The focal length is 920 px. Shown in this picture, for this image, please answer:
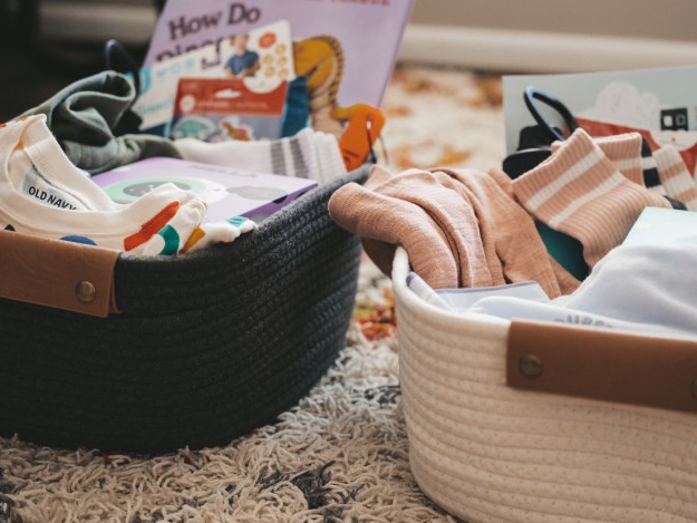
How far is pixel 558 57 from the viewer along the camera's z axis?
1919 mm

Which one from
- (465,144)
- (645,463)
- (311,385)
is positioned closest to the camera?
(645,463)

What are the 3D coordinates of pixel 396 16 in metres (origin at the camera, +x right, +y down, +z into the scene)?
(0.06, -0.29, 1.09)

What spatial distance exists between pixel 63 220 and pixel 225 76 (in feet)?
1.33

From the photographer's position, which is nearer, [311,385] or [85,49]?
[311,385]

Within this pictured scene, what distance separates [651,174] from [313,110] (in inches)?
15.7

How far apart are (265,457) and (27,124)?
35 centimetres

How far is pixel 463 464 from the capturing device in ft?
2.28

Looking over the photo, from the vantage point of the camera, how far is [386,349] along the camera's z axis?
99 cm

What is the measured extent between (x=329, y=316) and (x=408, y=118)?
33.2 inches

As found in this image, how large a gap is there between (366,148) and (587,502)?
476 millimetres

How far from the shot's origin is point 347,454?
2.66ft

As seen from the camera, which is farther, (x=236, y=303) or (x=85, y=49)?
(x=85, y=49)

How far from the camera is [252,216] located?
825 millimetres

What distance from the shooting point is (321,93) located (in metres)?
1.08

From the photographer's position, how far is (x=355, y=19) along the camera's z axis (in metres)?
1.11

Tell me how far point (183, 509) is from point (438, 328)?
262 mm

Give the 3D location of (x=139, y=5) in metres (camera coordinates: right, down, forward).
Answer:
(-0.48, -0.59, 2.17)

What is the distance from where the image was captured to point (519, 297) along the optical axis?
76 centimetres

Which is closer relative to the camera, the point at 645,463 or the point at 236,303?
the point at 645,463

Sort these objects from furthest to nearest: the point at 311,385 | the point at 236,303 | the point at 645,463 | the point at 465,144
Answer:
the point at 465,144, the point at 311,385, the point at 236,303, the point at 645,463

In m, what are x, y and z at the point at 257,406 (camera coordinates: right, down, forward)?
(-0.08, 0.13, 0.83)

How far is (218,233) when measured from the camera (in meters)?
0.73
